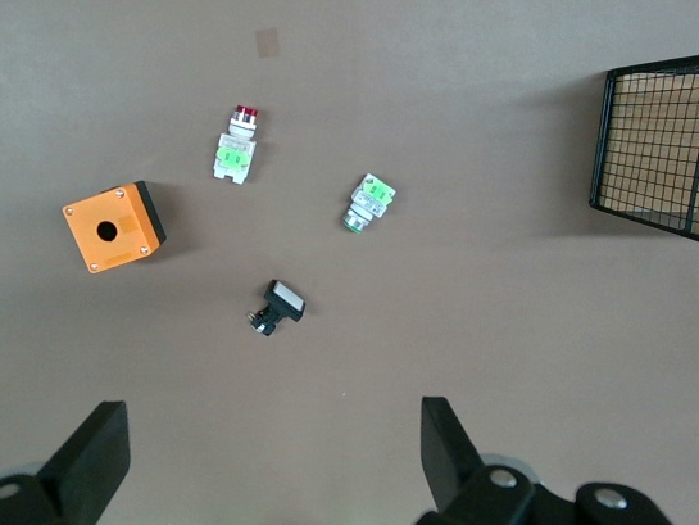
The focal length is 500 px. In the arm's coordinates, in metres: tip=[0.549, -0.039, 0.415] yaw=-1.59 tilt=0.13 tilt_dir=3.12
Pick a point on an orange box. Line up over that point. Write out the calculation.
Orange box: at (116, 223)
Where the gripper would land: (300, 196)
Gap right in the image ≈ -0.192 m
Gap up in the image ≈ -0.015 m
Image right, in the arm's axes = (cos(yaw), sin(yaw)) = (cos(-1.59), sin(-1.59)) = (-0.019, -1.000)
Image up, in the arm's axes = (-sin(yaw), cos(yaw)) = (1.000, -0.019)
Move = gap right * image right + gap up * image up = -0.192 * (-0.019, -1.000) + (-0.015) * (1.000, -0.019) = (-0.011, 0.192) m
Goal = tip + move = (0.549, -0.039) + (-0.011, 0.192) = (0.538, 0.153) m
Length of the move = sqrt((-0.011)^2 + 0.192^2) = 0.192 m
Lined up already (within 0.02 m)? 0.192 >= 0.02, so no
